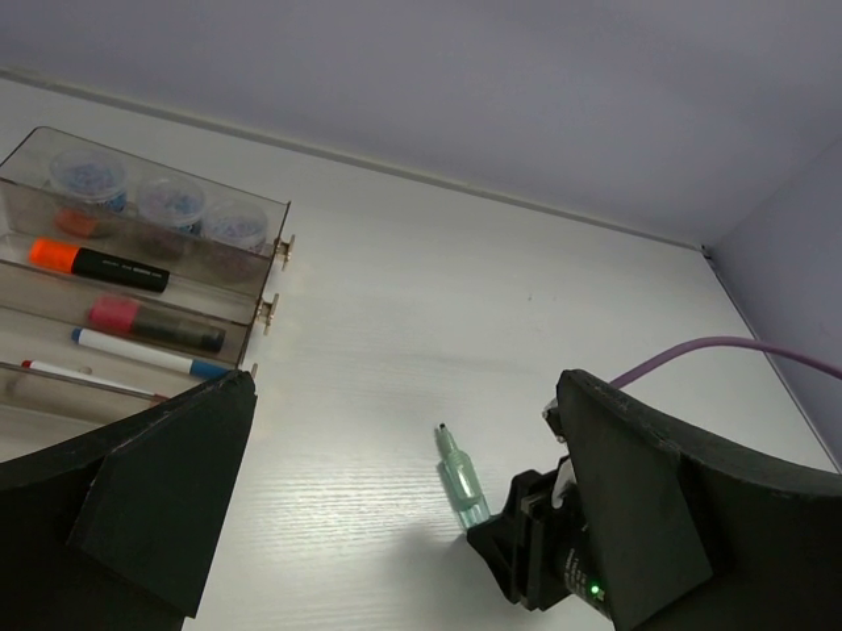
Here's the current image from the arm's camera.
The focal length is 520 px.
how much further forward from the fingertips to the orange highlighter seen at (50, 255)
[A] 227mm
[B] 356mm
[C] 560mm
A
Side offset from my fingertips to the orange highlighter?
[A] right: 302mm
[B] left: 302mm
B
